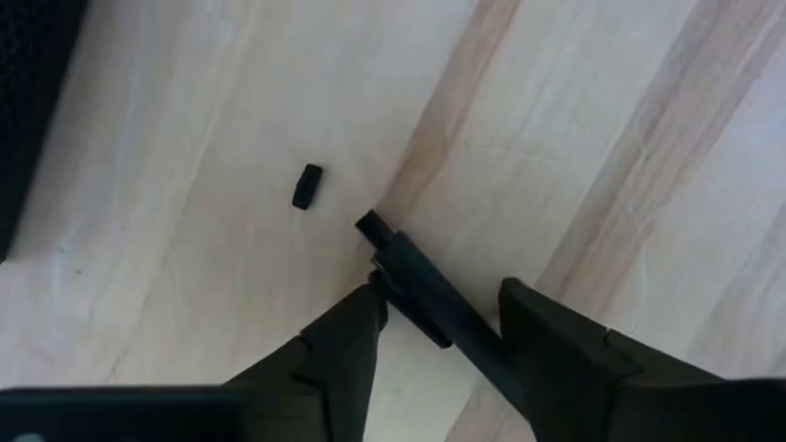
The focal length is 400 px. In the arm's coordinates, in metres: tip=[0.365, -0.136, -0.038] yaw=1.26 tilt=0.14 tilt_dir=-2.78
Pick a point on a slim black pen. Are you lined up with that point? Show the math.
Slim black pen: pixel (412, 276)
Spot straight below the gripper: (432, 295)
Error right in the image ≈ -0.006 m
Error up in the image ≈ 0.009 m
Image right, in the arm's axes = (cos(yaw), sin(yaw)) = (cos(1.26), sin(1.26)) = (0.306, 0.952)
Image up, in the arm's axes = (-sin(yaw), cos(yaw)) = (-0.952, 0.306)
Move = error right × image right + error up × image up = -0.006 × (0.306, 0.952) + 0.009 × (-0.952, 0.306) = (-0.010, -0.003) m
Goal = tip + move = (0.365, -0.136) + (-0.010, -0.003) = (0.355, -0.139) m
Length of the move = √((-0.010)² + (-0.003)²) = 0.010 m
Lined up (within 0.02 m)? 0.010 < 0.02, so yes
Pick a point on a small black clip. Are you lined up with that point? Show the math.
Small black clip: pixel (307, 186)
Spot straight below the gripper: (432, 295)
Error right in the image ≈ -0.032 m
Error up in the image ≈ 0.031 m
Image right, in the arm's axes = (cos(yaw), sin(yaw)) = (cos(1.26), sin(1.26)) = (0.306, 0.952)
Image up, in the arm's axes = (-sin(yaw), cos(yaw)) = (-0.952, 0.306)
Move = error right × image right + error up × image up = -0.032 × (0.306, 0.952) + 0.031 × (-0.952, 0.306) = (-0.039, -0.021) m
Goal = tip + move = (0.365, -0.136) + (-0.039, -0.021) = (0.326, -0.157) m
Length of the move = √((-0.039)² + (-0.021)²) = 0.044 m
Lined up (within 0.02 m)? 0.044 ≥ 0.02, so no
